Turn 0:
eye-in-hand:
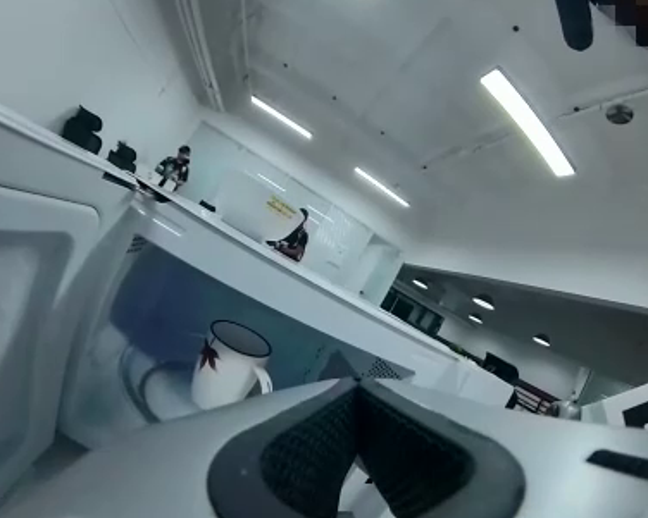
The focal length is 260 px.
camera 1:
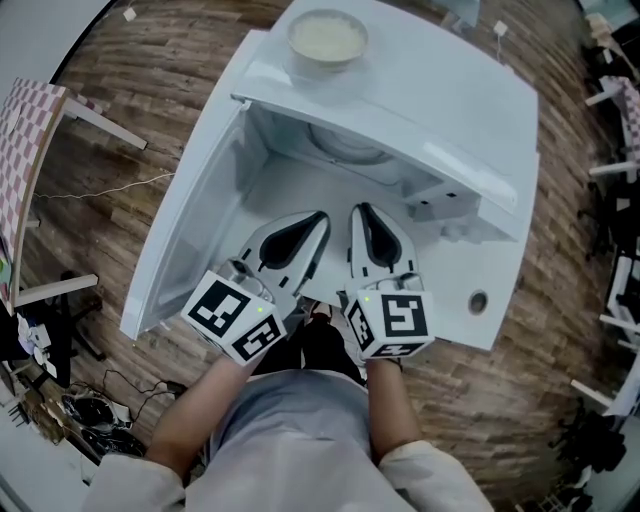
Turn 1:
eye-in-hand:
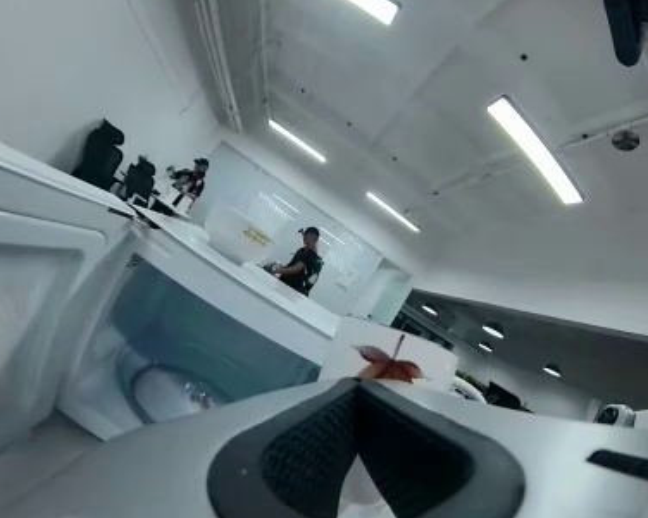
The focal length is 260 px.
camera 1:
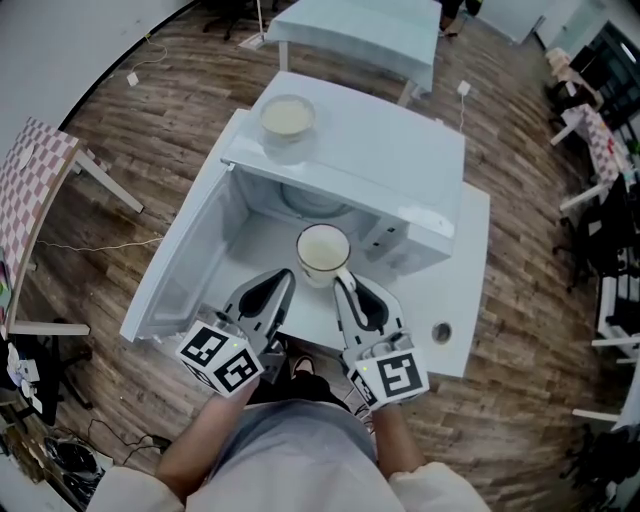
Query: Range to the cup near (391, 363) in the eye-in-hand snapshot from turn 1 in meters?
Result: 0.12 m
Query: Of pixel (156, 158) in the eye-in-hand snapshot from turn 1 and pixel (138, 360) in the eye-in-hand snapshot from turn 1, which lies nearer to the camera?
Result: pixel (138, 360) in the eye-in-hand snapshot from turn 1
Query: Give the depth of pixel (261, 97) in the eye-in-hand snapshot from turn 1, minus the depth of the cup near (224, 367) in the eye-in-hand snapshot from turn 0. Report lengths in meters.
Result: 4.45 m
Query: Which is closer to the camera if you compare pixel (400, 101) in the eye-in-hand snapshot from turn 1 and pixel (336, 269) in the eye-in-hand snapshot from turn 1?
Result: pixel (400, 101) in the eye-in-hand snapshot from turn 1
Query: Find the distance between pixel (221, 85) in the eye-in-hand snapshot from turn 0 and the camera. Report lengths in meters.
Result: 4.45 m
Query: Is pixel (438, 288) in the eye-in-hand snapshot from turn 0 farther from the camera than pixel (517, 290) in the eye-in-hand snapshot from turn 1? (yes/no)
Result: yes
